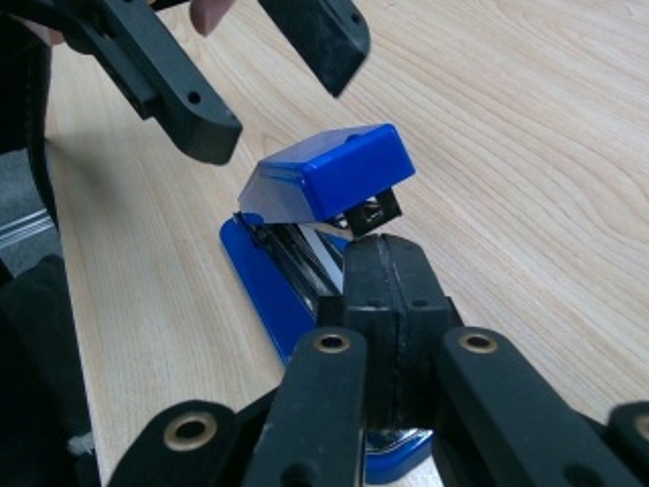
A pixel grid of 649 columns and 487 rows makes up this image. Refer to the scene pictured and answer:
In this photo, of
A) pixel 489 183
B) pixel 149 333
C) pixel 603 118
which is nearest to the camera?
pixel 149 333

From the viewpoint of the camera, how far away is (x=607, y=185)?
0.207 m

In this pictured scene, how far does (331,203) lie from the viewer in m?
0.082

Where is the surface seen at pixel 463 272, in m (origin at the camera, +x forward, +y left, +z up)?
(0.187, -0.060, -0.013)

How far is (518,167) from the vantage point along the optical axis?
0.739 feet

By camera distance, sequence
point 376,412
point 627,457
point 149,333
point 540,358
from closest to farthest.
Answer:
point 627,457
point 376,412
point 540,358
point 149,333

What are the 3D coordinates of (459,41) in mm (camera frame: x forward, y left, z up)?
(324, -101, 151)

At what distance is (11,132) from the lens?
1.337 metres

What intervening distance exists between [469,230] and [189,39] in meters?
0.323

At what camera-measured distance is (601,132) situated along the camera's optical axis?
0.763ft

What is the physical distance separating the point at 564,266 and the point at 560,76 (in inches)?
6.22

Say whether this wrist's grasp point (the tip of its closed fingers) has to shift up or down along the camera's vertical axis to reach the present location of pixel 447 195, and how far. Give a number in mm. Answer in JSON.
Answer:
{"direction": "up", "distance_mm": 30}

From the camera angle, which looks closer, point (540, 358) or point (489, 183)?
point (540, 358)

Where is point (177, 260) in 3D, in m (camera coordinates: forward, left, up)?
(0.218, 0.071, -0.008)

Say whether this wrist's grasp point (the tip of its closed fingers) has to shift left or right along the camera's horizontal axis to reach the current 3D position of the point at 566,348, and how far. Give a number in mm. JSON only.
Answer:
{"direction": "right", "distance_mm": 76}

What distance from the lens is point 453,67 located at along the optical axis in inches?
11.79

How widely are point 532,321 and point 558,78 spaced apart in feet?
0.610

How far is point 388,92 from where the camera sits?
29.1 cm

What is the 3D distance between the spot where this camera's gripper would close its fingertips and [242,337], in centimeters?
9.1

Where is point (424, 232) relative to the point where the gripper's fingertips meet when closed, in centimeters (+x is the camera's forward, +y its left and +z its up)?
(9.3, -3.4, 1.2)

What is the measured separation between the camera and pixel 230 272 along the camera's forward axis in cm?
20.7

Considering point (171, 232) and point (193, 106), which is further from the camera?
point (171, 232)

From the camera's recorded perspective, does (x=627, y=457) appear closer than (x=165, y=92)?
Yes

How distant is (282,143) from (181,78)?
0.562ft

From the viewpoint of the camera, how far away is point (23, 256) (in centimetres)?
119.8

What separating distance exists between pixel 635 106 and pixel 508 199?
0.111 metres

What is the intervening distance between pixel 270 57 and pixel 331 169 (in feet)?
0.996
